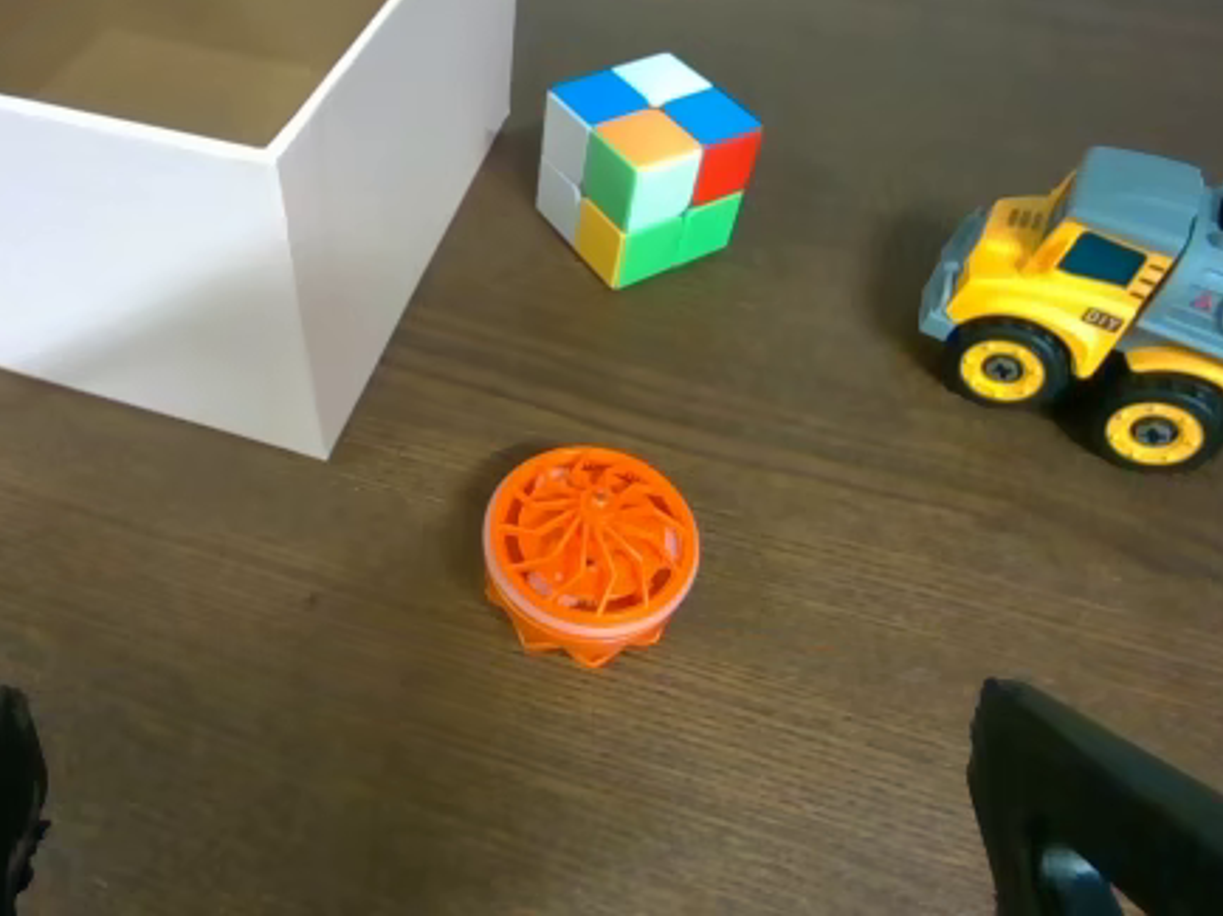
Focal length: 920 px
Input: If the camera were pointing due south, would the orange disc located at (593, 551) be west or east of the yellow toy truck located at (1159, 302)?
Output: east
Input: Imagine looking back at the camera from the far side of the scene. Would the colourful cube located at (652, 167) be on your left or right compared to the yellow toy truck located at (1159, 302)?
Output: right
